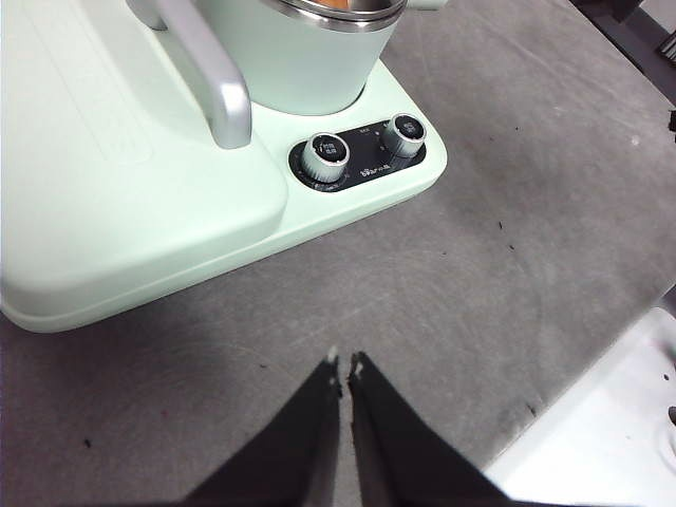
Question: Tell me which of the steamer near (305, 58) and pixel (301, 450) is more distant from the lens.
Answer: I'd go with the steamer near (305, 58).

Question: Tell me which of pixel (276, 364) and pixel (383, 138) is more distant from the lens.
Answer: I'd go with pixel (383, 138).

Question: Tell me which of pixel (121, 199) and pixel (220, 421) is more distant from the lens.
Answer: I'd go with pixel (220, 421).

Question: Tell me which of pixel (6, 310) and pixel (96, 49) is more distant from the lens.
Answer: I'd go with pixel (96, 49).

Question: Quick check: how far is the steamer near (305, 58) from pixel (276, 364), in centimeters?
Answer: About 21.8 centimetres.

